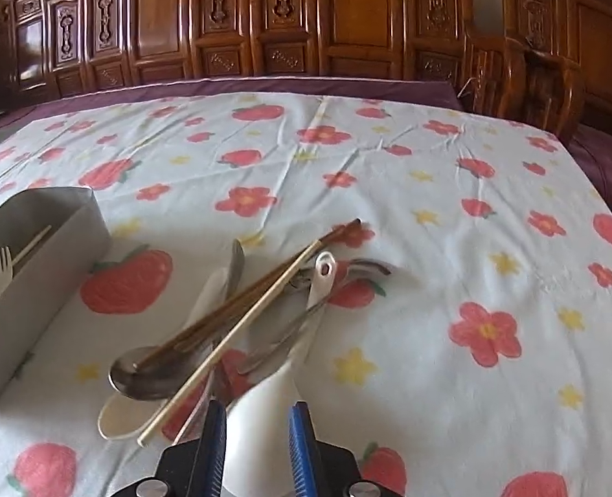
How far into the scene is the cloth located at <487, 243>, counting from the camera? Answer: ~32.8 centimeters
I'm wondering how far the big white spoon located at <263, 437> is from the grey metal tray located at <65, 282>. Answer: ~21.0 centimeters
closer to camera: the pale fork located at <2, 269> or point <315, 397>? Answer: Point <315, 397>
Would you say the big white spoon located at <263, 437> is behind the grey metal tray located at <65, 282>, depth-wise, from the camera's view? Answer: No
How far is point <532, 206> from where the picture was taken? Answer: ~38.4 centimeters
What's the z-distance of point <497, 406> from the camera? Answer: ~20.6 centimeters
